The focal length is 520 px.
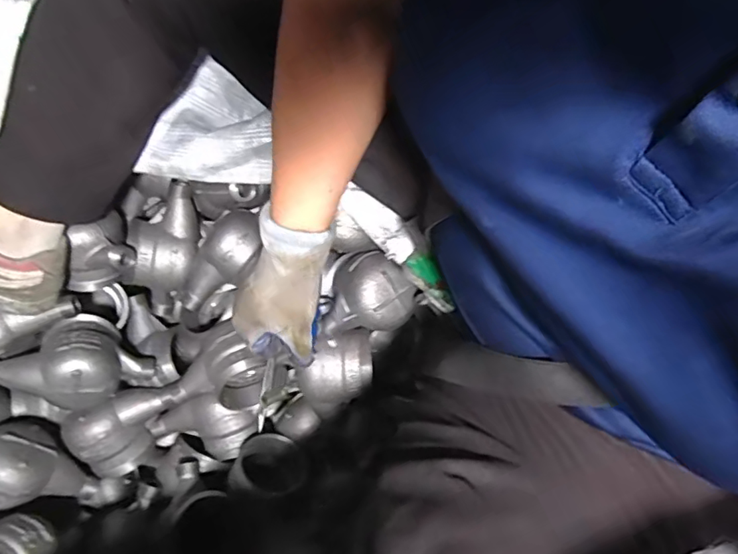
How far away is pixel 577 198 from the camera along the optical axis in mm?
194

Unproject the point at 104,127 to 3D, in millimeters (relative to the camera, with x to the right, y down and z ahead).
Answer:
(-217, -122, 431)

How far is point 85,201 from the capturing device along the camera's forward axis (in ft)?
1.622

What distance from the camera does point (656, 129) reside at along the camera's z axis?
0.553 ft

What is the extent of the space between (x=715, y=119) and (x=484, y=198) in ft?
0.302

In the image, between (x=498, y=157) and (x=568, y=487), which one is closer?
(x=498, y=157)

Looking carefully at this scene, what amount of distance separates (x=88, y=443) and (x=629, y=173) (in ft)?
1.912

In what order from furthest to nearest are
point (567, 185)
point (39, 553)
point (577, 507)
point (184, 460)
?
1. point (184, 460)
2. point (39, 553)
3. point (577, 507)
4. point (567, 185)

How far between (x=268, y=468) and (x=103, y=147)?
397 mm

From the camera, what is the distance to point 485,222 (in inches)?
9.13

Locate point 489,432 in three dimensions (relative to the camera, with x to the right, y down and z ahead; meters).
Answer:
(0.075, 0.096, 0.325)

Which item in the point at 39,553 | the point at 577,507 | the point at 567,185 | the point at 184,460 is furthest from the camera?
the point at 184,460

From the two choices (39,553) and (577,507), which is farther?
(39,553)

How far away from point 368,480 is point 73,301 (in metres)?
0.369

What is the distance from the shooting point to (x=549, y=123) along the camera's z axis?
0.188 metres

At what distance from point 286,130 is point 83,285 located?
36.1 centimetres

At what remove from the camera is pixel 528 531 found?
0.289 metres

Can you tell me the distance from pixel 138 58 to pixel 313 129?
0.164m

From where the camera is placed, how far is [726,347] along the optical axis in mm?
167

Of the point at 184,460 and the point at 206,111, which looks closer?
the point at 206,111

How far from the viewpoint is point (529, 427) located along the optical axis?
0.320 meters

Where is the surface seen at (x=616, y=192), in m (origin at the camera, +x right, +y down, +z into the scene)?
(0.087, -0.030, 0.185)

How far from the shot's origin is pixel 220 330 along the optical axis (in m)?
0.573
